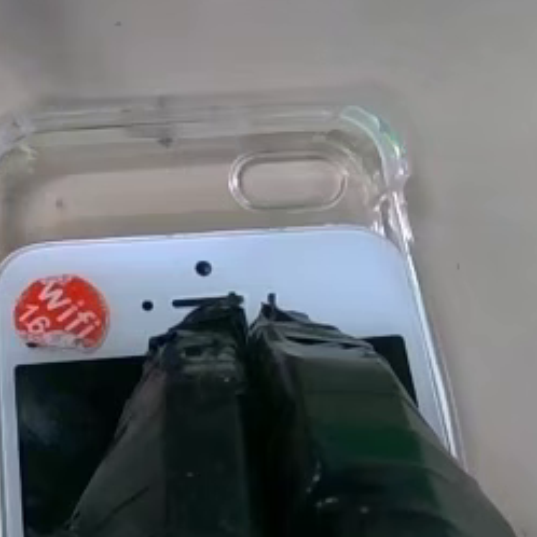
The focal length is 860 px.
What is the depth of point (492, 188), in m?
0.12
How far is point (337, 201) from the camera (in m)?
0.12
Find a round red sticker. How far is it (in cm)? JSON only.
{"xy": [59, 313], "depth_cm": 10.3}
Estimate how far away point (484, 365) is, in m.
0.11
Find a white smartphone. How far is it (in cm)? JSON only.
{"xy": [341, 281], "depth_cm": 10.9}
